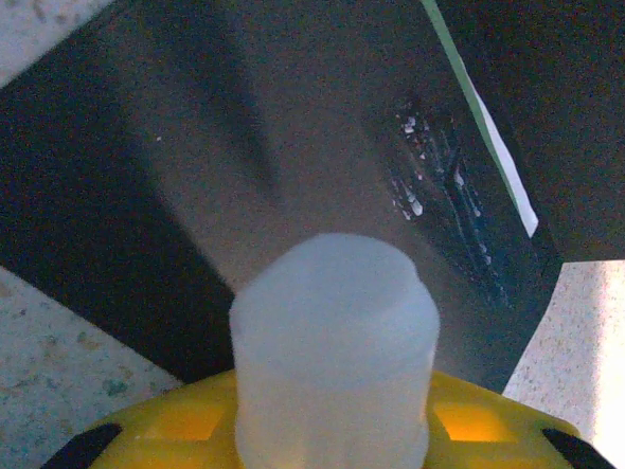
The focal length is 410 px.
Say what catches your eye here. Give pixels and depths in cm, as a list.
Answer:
- envelope (195, 138): 7.9 cm
- translucent white cylinder (333, 349): 4.1 cm
- letter (507, 164): 14.9 cm

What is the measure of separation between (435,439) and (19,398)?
0.215ft

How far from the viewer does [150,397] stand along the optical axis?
0.079m

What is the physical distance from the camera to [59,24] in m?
0.064

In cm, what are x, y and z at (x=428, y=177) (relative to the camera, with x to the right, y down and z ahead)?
(3.5, -1.7, 12.3)

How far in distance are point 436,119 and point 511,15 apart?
3.8 centimetres

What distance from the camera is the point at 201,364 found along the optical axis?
85 millimetres

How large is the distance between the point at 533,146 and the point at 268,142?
0.358 feet

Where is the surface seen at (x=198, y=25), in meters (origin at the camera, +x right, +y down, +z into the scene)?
(-0.021, -0.039, 0.077)

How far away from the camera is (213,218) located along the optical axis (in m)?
0.083

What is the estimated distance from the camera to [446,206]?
5.11 inches

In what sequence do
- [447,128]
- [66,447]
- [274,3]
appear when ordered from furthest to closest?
[447,128], [274,3], [66,447]

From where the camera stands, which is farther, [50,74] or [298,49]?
[298,49]

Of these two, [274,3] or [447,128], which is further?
[447,128]

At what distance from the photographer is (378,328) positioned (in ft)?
0.137

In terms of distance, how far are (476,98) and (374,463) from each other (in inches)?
4.81

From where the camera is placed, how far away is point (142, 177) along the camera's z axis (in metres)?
0.074

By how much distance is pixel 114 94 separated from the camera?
0.070 metres
